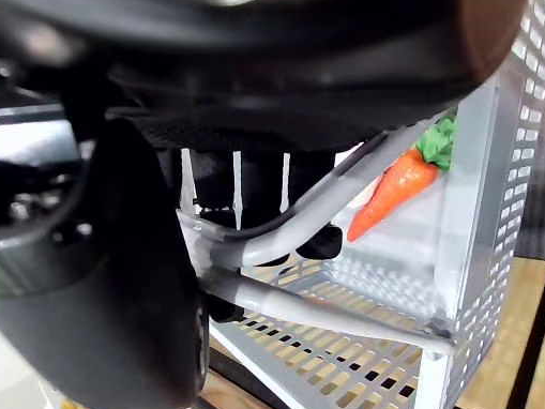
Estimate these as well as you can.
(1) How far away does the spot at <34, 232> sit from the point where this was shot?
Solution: The spot at <34, 232> sits about 3.9 centimeters away.
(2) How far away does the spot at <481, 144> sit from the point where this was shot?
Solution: The spot at <481, 144> sits about 14.6 centimeters away.
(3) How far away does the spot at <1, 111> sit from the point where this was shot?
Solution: The spot at <1, 111> sits about 4.2 centimeters away.
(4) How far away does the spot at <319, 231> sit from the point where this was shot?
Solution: The spot at <319, 231> sits about 12.9 centimeters away.
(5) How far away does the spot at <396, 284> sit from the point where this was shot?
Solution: The spot at <396, 284> sits about 36.6 centimeters away.
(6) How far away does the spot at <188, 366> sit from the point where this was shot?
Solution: The spot at <188, 366> sits about 6.8 centimeters away.
